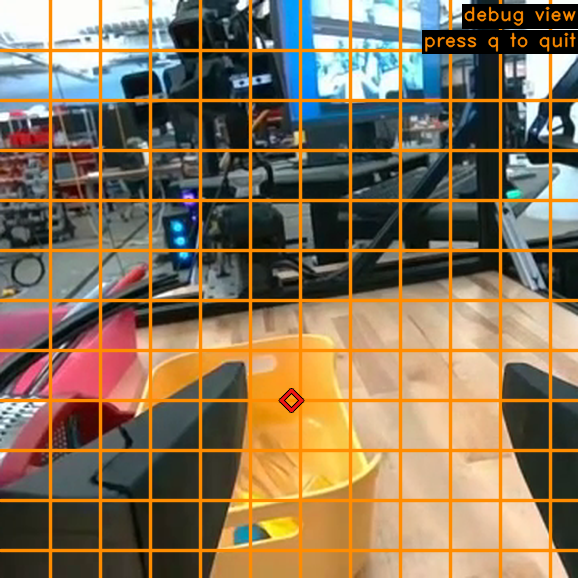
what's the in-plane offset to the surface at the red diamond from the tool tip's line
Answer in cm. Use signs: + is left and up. (4.3, -18.1)
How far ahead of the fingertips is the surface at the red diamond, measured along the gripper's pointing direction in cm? 28.8
